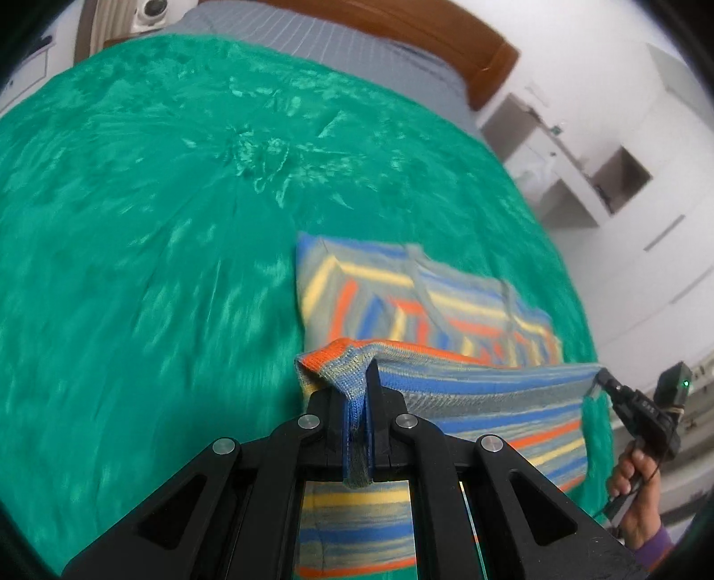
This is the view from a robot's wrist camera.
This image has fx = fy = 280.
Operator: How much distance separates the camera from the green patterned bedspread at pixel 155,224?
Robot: The green patterned bedspread at pixel 155,224 sits about 0.176 m away.
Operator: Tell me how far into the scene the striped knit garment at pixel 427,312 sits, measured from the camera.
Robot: Roughly 0.249 m from the viewpoint.
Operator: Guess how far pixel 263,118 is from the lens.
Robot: Its depth is about 0.313 m.
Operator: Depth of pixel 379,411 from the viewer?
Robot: It's roughly 0.081 m from the lens.
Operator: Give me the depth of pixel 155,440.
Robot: It's 0.113 m away.
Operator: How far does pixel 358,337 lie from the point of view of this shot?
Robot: 0.202 m from the camera.
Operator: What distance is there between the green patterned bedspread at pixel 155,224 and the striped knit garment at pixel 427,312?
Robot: It's about 0.252 m.
